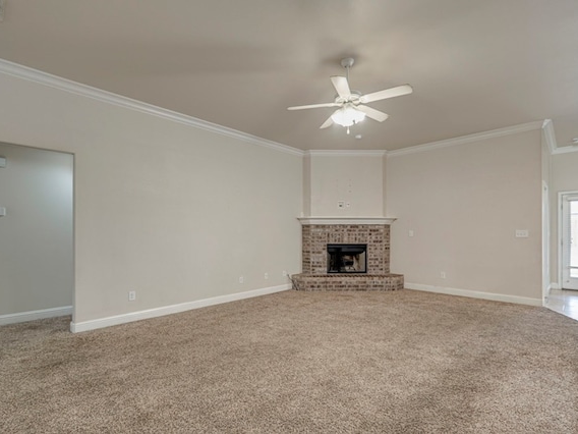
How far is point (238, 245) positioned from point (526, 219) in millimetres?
4722

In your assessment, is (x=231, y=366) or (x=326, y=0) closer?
(x=326, y=0)

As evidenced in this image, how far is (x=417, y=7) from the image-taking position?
7.84 ft

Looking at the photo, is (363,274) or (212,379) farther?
(363,274)

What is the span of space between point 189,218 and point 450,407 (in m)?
3.94

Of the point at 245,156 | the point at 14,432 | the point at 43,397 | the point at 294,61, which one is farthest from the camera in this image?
the point at 245,156

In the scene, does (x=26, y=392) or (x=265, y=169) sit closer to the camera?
(x=26, y=392)

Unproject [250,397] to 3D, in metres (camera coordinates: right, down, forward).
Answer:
(-0.27, 1.30, 2.30)

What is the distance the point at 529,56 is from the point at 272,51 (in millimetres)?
2462

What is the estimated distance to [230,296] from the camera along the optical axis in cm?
535

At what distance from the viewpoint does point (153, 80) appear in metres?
3.61

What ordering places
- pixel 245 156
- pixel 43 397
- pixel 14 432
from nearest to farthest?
pixel 14 432 → pixel 43 397 → pixel 245 156

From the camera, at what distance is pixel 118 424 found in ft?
6.53

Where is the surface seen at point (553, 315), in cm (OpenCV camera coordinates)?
(369, 137, 446)

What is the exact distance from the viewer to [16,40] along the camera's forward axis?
9.29 feet

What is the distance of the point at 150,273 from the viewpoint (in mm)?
4363

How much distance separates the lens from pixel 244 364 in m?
2.86

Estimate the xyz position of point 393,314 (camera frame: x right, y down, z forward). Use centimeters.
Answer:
(147, 137, 449)

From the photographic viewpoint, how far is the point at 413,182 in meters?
6.50

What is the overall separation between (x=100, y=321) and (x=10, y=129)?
7.61ft

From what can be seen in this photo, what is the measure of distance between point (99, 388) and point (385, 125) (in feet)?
16.1

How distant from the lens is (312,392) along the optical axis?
7.77ft

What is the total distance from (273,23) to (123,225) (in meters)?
3.02
